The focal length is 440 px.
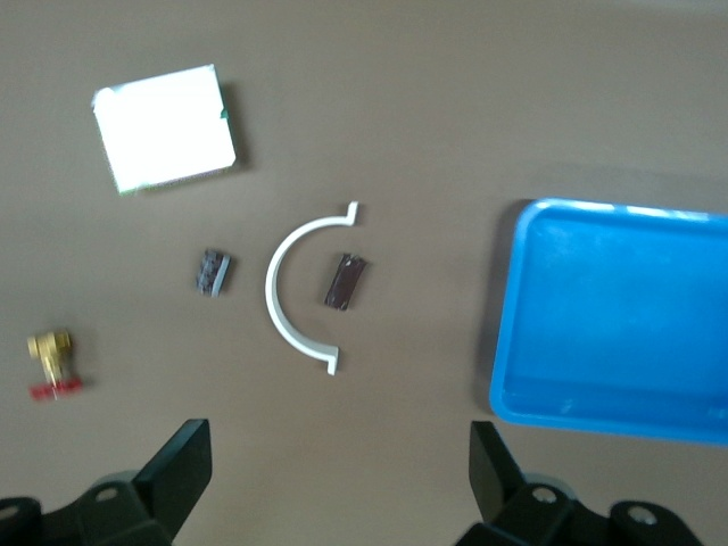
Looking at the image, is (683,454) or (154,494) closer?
(154,494)

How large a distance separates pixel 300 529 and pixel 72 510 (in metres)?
0.549

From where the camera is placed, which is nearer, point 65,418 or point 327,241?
point 327,241

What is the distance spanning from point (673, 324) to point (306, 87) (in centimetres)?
51.0

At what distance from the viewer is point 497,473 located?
116 mm

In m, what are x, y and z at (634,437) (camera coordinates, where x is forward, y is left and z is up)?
(0.549, -0.335, -0.201)

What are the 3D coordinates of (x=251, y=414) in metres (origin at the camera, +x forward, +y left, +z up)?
(0.550, 0.145, -0.171)

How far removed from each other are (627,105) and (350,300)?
0.380 metres

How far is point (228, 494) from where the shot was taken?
1.867 ft

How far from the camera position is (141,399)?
1.800ft

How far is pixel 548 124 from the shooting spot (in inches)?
19.26

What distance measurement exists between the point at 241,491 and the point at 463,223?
1.447 ft

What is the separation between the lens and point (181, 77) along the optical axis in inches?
17.71

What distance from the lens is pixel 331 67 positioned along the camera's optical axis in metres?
0.483

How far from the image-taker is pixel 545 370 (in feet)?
1.753

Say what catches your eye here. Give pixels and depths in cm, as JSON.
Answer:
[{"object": "brass valve", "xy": [49, 357], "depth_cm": 51.9}, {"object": "electrolytic capacitor", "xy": [211, 273], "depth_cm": 49.2}]

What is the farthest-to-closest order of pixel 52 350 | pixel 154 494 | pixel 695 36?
pixel 52 350
pixel 695 36
pixel 154 494

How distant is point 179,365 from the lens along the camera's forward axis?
0.540 metres
